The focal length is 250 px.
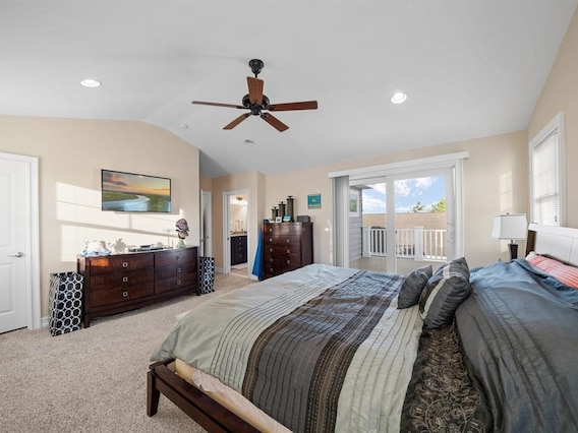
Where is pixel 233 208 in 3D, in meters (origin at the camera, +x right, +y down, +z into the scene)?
(-1.80, -0.24, 7.98)

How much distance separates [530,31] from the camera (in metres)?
2.25

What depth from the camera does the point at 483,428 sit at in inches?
32.0

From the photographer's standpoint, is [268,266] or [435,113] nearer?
[435,113]

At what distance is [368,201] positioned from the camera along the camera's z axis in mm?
6421

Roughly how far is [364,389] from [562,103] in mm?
2977

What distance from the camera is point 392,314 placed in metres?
1.60

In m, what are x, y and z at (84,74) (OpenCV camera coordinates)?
(-2.00, -1.38, 2.36)

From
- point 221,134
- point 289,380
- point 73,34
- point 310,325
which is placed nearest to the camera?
point 289,380

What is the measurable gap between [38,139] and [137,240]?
1.77m

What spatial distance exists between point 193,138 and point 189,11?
2.85 metres

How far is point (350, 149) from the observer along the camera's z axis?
4393mm

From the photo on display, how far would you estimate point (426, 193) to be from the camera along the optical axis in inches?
170

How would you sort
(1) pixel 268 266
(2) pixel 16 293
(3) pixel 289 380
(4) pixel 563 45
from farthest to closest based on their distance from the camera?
(1) pixel 268 266 > (2) pixel 16 293 > (4) pixel 563 45 > (3) pixel 289 380

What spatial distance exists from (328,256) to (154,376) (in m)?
3.84

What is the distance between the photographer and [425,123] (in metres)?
3.53

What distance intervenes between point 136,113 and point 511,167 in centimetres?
519

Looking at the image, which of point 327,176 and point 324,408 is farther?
point 327,176

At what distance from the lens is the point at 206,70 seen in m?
2.71

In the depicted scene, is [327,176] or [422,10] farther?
[327,176]

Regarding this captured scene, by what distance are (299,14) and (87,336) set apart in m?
3.84

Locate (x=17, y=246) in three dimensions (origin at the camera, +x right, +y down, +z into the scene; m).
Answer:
(-3.25, 0.36, 2.85)

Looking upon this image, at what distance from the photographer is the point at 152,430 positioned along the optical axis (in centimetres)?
154
